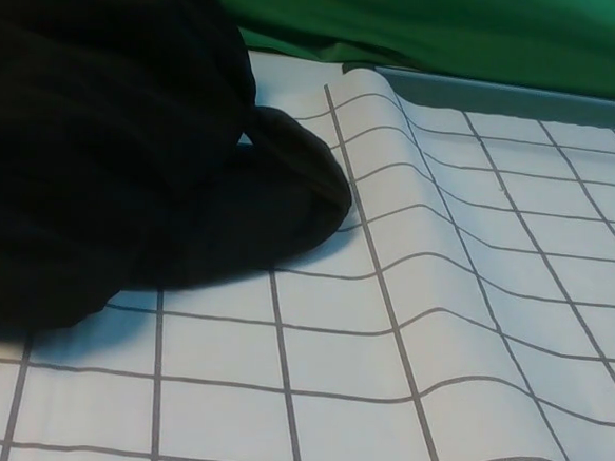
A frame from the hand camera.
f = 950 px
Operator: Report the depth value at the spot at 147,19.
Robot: ~394 millimetres.
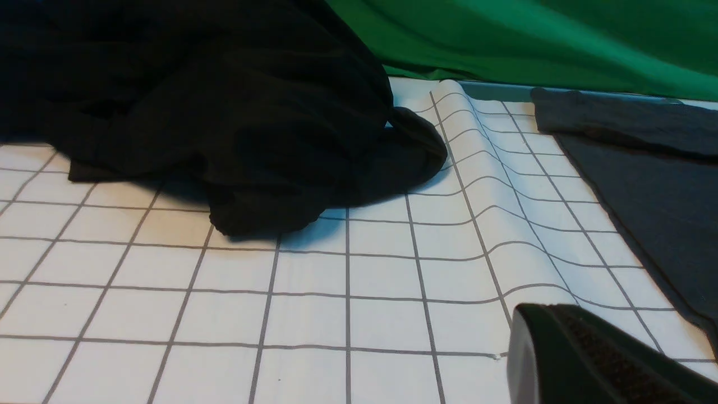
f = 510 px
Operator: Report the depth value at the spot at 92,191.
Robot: ~379 millimetres.
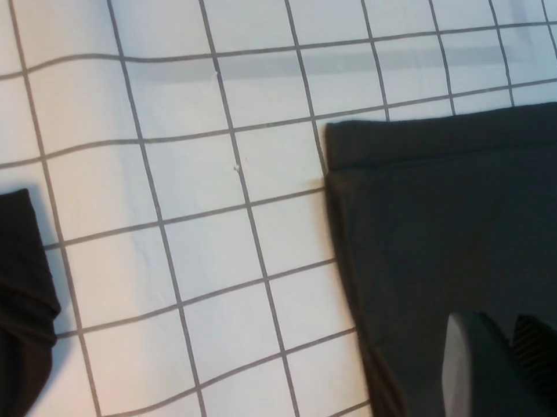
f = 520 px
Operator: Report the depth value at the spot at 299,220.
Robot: ~271 millimetres.
